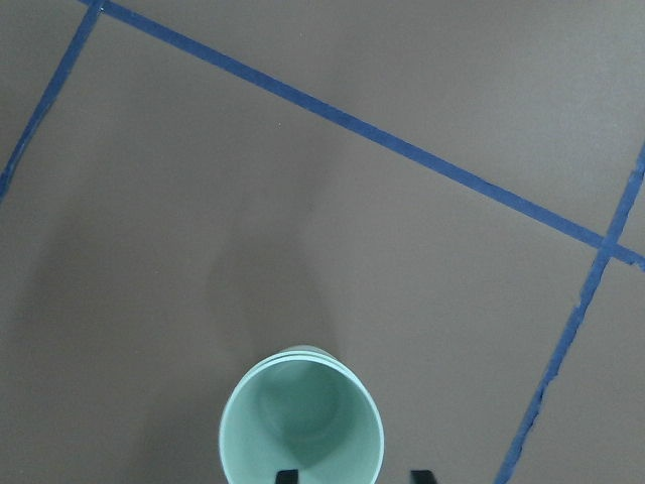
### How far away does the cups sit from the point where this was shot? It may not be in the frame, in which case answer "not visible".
Looking through the camera, the cups is about 0.316m away.

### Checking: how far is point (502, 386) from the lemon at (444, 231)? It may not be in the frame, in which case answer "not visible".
not visible

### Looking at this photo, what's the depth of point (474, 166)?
The distance from the camera to point (474, 166) is 0.329m.

